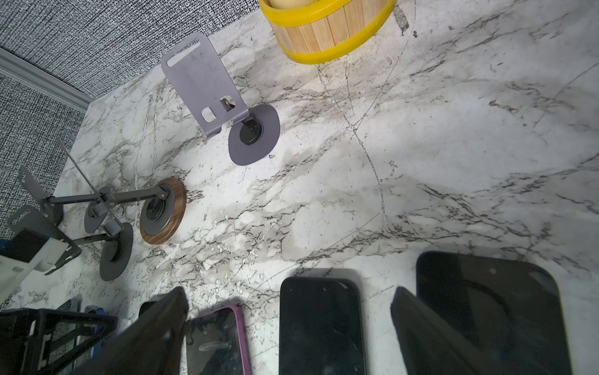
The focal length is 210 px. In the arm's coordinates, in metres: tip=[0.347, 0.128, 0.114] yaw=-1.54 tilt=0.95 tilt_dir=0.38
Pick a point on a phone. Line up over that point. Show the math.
Phone: pixel (321, 342)
Going straight down, the gripper lands at: (342, 292)
Error right in the picture ≈ -0.021 m
Error up in the picture ≈ -0.035 m
Picture right, in the arm's axes = (cos(yaw), sin(yaw)) = (cos(-1.54), sin(-1.54)) = (0.031, -1.000)
Picture up, in the arm's axes = (-sin(yaw), cos(yaw)) = (1.000, 0.031)
Move = error right × picture right + error up × picture up = -0.021 × (0.031, -1.000) + (-0.035) × (1.000, 0.031) = (-0.036, 0.020) m
New position = tip + move = (0.347, 0.128) + (-0.036, 0.020) = (0.311, 0.148) m
Length of the move = √((-0.036)² + 0.020²) = 0.041 m
Lined up to begin with (within 0.02 m)? 0.041 ≥ 0.02, so no
